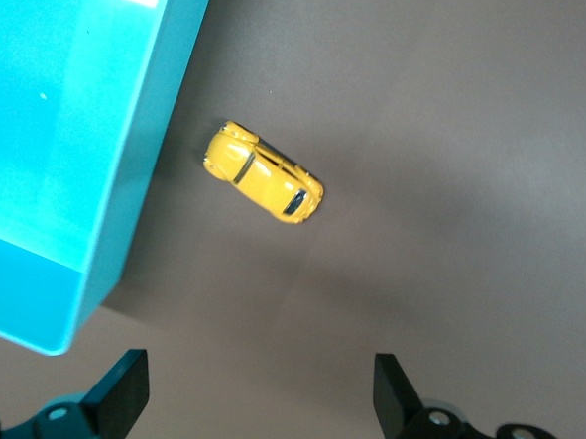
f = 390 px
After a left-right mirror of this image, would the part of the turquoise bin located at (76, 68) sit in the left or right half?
right
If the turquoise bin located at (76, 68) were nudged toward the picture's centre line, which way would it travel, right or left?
right
